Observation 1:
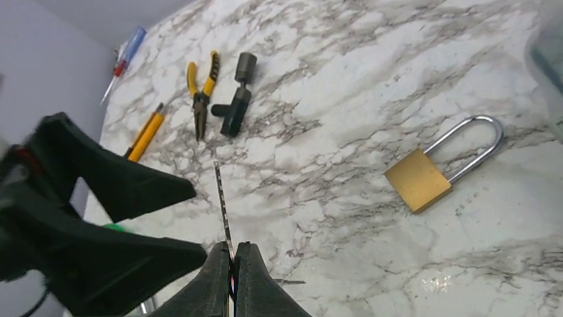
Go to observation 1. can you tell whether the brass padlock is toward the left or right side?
Right.
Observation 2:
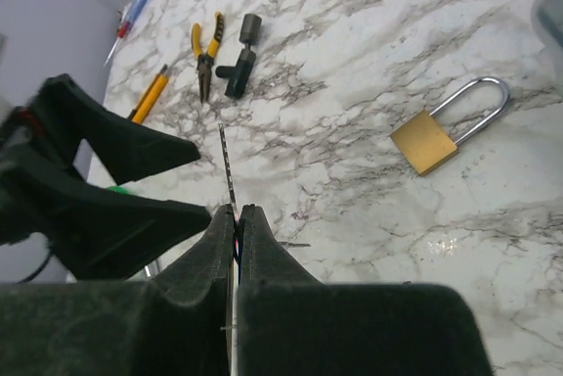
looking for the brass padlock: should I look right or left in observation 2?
Right.
